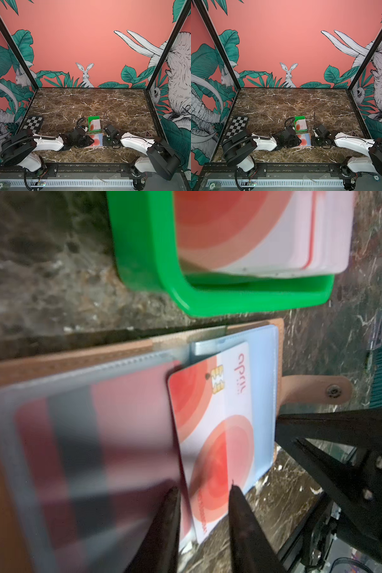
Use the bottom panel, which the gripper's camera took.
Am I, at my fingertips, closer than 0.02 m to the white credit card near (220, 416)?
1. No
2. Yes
1
